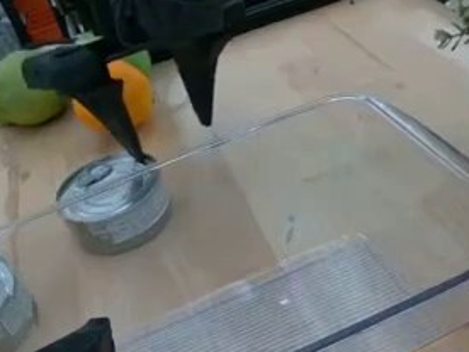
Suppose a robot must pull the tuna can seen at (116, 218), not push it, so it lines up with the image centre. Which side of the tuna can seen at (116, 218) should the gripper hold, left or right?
Right.
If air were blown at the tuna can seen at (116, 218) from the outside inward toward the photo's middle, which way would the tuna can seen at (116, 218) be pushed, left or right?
Right.
